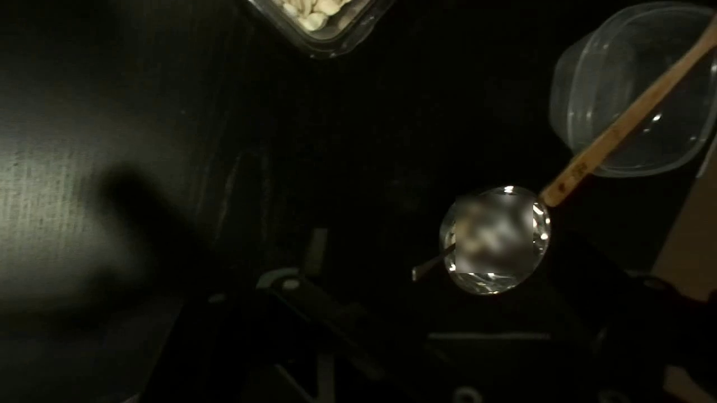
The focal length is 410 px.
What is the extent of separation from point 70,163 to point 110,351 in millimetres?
193

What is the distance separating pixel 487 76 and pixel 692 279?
0.393 m

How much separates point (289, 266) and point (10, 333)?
263 millimetres

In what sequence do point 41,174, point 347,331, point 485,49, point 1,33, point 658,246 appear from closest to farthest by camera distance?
1. point 347,331
2. point 1,33
3. point 41,174
4. point 485,49
5. point 658,246

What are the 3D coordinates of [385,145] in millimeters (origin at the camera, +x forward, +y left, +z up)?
(422, -24, 60)

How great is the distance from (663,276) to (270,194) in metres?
0.543

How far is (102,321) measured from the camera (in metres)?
0.404

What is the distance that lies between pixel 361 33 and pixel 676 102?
0.324 m

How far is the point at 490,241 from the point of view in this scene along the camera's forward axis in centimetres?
43.1

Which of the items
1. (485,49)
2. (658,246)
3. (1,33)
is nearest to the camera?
(1,33)

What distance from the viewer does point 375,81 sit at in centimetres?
39.9

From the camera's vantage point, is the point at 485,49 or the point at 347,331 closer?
the point at 347,331

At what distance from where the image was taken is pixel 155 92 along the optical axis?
0.354 meters

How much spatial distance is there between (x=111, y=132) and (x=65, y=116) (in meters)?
0.035

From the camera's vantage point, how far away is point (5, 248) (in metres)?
0.362

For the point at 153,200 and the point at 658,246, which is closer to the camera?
the point at 153,200

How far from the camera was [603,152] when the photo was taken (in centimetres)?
37.0

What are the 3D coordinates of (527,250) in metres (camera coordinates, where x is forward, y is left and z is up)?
(0.431, -0.174, -0.050)

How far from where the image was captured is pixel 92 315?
15.71 inches

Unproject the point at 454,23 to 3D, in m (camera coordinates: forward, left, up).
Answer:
(0.401, -0.090, 0.176)

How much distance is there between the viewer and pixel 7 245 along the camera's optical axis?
0.361 metres

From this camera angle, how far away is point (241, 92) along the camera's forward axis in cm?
37.1
